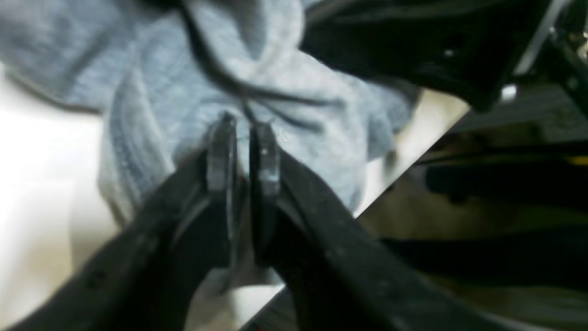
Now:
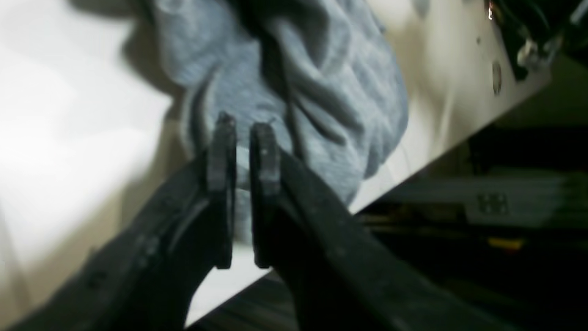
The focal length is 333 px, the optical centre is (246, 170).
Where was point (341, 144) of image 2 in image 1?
[320, 133]
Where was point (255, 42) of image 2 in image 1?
[171, 18]
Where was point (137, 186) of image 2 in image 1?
[52, 252]
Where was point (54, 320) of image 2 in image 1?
on the gripper
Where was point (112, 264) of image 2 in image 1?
on the gripper
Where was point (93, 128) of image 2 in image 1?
out of view
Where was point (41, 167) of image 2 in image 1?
out of view
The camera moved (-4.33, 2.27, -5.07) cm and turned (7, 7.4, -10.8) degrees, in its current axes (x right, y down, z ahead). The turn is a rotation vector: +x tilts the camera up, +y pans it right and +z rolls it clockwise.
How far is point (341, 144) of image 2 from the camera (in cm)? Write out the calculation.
In image 1: (320, 133)
Lens distortion: small
Corrected for the turn = (320, 133) rotated by (-7, -7.4, 10.8) degrees = (278, 184)
Parallax in x = 278 - 341 = -63 px
Pixels from centre = 278 - 246 = 32 px
Depth = (focal length * move right - pixels from centre * move ahead) / parallax = (333 * (-4.33) - 32 * (-5.07)) / (-63) = (-1441.89 - (-162.24)) / (-63) = -1279.65 / (-63) = 20.3 cm
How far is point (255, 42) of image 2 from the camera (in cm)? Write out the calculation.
In image 1: (171, 18)
Lens distortion: small
Corrected for the turn = (171, 18) rotated by (-7, -7.4, 10.8) degrees = (155, 46)
Parallax in x = 155 - 255 = -100 px
Pixels from centre = 155 - 246 = -91 px
Depth = (focal length * move right - pixels from centre * move ahead) / parallax = (333 * (-4.33) - (-91) * (-5.07)) / (-100) = (-1441.89 - 461.37) / (-100) = -1903.26 / (-100) = 19.0 cm
